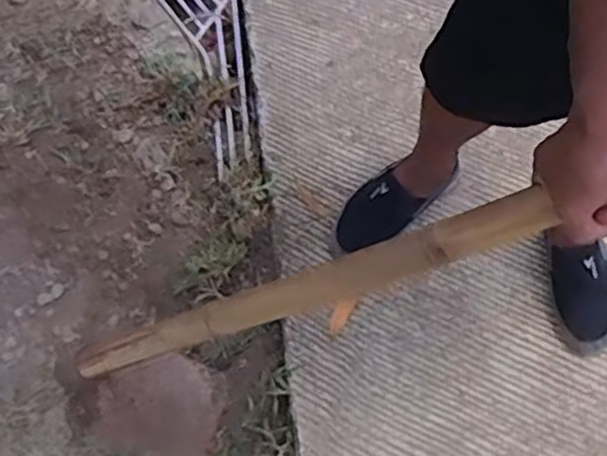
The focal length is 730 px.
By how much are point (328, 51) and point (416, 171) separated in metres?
0.364

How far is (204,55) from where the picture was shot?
144.2 centimetres

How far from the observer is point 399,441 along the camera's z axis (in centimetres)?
110.0

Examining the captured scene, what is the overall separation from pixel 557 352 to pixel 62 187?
896mm

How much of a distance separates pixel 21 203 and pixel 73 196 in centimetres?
8.5

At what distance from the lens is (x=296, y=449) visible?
113.9cm

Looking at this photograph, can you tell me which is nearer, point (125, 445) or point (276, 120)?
point (125, 445)

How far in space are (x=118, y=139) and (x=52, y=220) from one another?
187 mm

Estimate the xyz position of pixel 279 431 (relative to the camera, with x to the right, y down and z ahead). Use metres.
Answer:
(-0.030, 0.312, 1.151)

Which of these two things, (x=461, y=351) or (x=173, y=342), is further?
(x=461, y=351)

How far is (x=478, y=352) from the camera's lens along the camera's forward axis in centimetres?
113.1

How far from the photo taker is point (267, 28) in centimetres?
136.2

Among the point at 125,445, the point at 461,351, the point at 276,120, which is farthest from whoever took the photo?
the point at 276,120

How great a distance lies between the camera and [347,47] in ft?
4.385

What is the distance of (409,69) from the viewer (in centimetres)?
130.2

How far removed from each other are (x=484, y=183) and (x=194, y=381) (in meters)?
0.560

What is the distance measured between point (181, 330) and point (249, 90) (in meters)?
0.642

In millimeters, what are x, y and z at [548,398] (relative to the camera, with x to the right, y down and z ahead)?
(376, 259, 1085)

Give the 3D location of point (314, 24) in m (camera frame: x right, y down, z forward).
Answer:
(0.025, -0.385, 1.361)

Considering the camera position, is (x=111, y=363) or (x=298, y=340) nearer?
(x=111, y=363)

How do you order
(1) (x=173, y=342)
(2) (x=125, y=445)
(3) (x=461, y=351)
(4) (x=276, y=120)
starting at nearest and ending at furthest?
(1) (x=173, y=342) → (2) (x=125, y=445) → (3) (x=461, y=351) → (4) (x=276, y=120)

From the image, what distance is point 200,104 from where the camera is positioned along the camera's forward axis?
1374 mm

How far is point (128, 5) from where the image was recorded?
1.460 m
